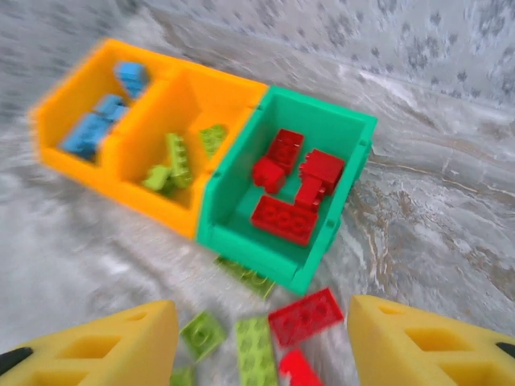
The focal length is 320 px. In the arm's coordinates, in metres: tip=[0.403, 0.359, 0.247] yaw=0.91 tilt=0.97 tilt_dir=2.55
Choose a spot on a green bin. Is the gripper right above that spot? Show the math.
Green bin: at (364, 137)
Where the gripper would land: (286, 352)
Gap right in the picture: about 0.087 m
Gap up in the picture: about 0.180 m
Picture right, in the arm's axes = (cos(yaw), sin(yaw)) = (cos(0.91), sin(0.91)) = (0.614, 0.790)
Picture up, in the arm's axes = (-sin(yaw), cos(yaw)) = (-0.790, 0.614)
Move = gap right * picture right + gap up * picture up = 0.087 * (0.614, 0.790) + 0.180 * (-0.790, 0.614) = (-0.089, 0.179) m
New position = tip + move = (0.403, 0.359) + (-0.089, 0.179) = (0.314, 0.538) m
Distance to move = sqrt((-0.089)^2 + 0.179^2) = 0.200 m
Lined up (within 0.02 m)? 0.200 >= 0.02, so no
